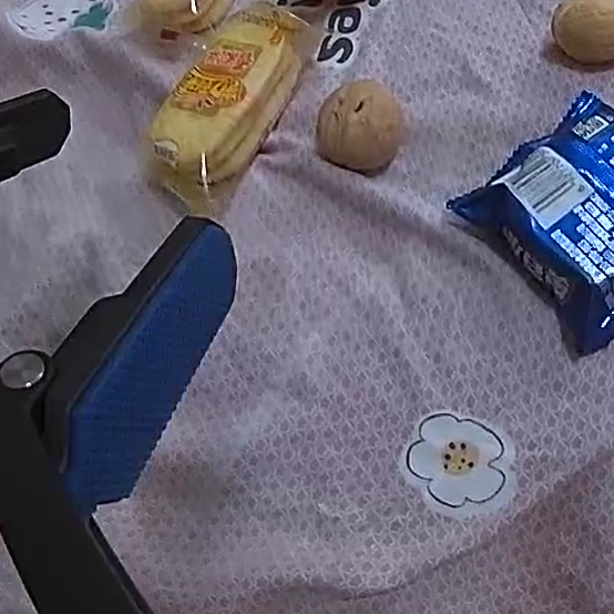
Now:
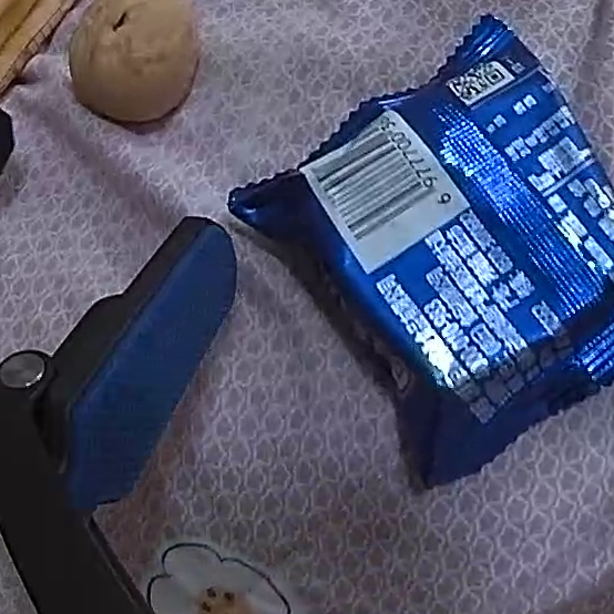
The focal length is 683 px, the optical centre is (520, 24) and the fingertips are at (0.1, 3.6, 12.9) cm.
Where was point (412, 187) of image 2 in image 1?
[563, 183]
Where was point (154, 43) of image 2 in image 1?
[384, 120]
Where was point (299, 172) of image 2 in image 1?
[494, 184]
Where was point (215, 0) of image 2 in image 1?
[402, 92]
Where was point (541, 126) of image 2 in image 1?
out of view
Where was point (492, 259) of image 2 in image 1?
[610, 217]
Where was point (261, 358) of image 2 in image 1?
[475, 296]
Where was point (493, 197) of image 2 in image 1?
[606, 186]
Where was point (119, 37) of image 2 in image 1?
[360, 117]
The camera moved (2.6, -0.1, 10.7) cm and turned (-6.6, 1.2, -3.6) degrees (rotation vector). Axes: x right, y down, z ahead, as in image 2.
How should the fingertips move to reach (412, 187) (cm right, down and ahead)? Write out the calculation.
Match in image 1: (563, 183)
Lens distortion: small
With the camera's turn undone = (563, 183) rotated by (6.6, -1.2, 3.6) degrees = (541, 104)
Disparity in x = 541 - 412 = 129 px
Pixels from centre = 541 - 520 = 21 px
Depth = (focal length * move right - pixels from centre * move ahead) / disparity = (683 * 2.6 - 21 * 10.7) / 129 = (1775.8 - 224.7) / 129 = 1551.1 / 129 = 12.0 cm
Right of the camera = (x - centre x) * depth / focal length = (412 - 520) * 12.0 / 683 = -1.9 cm
Down from the camera = (y - centre y) * depth / focal length = (187 - 24) * 12.0 / 683 = 2.9 cm
From the fingertips = (right, down, depth) - fingertips = (-1.9, 2.9, 12.0) - (0.1, 3.6, 12.9) = (-2.0, -0.7, -0.9) cm
Between the fingers? maybe
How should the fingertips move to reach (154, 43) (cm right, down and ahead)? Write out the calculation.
Match in image 1: (384, 120)
Lens distortion: too large to triangulate
Estimated depth ~ 13.7 cm
Right of the camera ~ -8.2 cm
Down from the camera ~ 0.4 cm
From the fingertips = (right, down, depth) - fingertips = (-8.2, 0.4, 13.7) - (0.1, 3.6, 12.9) = (-8.3, -3.2, 0.8) cm
Between the fingers? no
